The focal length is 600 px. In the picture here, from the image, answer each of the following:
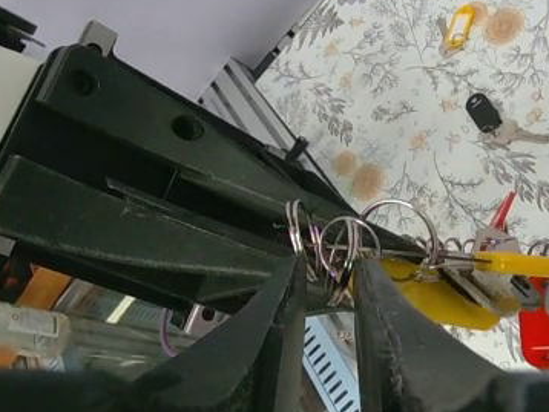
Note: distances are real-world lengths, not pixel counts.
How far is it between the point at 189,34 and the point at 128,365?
457 mm

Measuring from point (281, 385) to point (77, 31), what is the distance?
732mm

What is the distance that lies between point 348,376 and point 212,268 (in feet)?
1.339

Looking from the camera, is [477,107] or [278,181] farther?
[477,107]

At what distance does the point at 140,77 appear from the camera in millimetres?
185

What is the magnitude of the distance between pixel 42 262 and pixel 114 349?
2.309 ft

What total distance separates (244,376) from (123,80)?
129 millimetres

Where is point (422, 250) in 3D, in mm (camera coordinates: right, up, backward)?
(42, -13, -167)

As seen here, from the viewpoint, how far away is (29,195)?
17.6 centimetres

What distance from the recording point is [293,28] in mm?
799

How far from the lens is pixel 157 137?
18.3 centimetres

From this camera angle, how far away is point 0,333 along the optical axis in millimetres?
819

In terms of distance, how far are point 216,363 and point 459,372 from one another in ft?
0.105

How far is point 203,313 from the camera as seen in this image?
0.231 m

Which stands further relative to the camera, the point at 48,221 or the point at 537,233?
the point at 537,233

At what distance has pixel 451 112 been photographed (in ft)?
1.854

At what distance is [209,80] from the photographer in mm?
842

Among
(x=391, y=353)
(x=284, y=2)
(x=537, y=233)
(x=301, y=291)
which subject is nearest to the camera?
(x=391, y=353)

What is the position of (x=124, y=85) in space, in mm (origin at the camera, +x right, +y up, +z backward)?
(-44, 36, -184)

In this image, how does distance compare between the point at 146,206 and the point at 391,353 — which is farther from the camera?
the point at 146,206

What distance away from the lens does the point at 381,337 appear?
0.303 ft

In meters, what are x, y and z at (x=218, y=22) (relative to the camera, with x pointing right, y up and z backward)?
(-0.072, 0.241, -0.789)

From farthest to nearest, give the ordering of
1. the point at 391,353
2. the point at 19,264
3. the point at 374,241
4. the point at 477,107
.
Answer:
1. the point at 19,264
2. the point at 477,107
3. the point at 374,241
4. the point at 391,353
